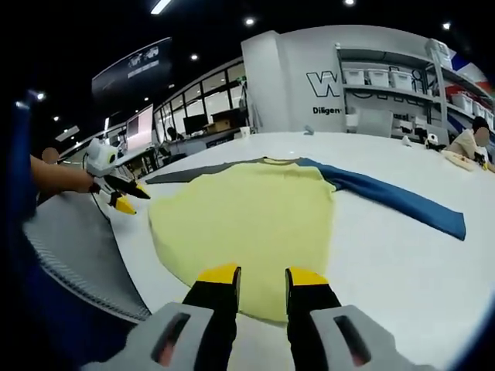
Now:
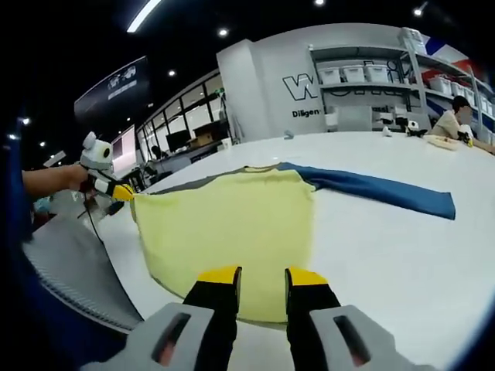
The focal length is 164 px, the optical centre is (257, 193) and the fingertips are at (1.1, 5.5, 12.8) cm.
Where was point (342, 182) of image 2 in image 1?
[362, 186]
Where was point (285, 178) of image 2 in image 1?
[305, 174]
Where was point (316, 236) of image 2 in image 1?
[334, 238]
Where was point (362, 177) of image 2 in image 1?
[382, 184]
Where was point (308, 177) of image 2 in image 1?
[329, 176]
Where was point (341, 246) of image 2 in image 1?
[358, 251]
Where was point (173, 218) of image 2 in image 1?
[186, 202]
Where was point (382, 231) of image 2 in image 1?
[397, 241]
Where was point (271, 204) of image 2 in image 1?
[290, 199]
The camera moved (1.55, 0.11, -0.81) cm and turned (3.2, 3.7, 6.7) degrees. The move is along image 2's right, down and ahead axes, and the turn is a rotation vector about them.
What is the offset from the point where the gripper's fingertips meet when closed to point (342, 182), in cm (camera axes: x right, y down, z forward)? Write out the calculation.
In image 1: (362, 186)
Lens distortion: too large to triangulate
Estimated depth ≈ 28.0 cm
Right of the camera ≈ 16.0 cm
Down from the camera ≈ -2.1 cm
Offset = (right, down, depth) - fingertips = (16.0, -2.1, 28.0) - (1.1, 5.5, 12.8) = (14.9, -7.6, 15.2) cm
If I closed now, would that point be between the fingertips? no
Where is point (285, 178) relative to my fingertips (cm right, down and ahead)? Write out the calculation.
In image 1: (305, 174)
Lens distortion: small
With the camera's turn undone = (305, 174) rotated by (-3.2, -3.7, -6.7) degrees = (292, 179)
Shift in x = 292 - 285 = 7 px, too small to triangulate
Estimated depth ≈ 36.2 cm
Right of the camera ≈ 6.2 cm
Down from the camera ≈ -3.5 cm
Offset = (right, down, depth) - fingertips = (6.2, -3.5, 36.2) - (1.1, 5.5, 12.8) = (5.1, -9.0, 23.4) cm
If I closed now, would that point be between the fingertips? no
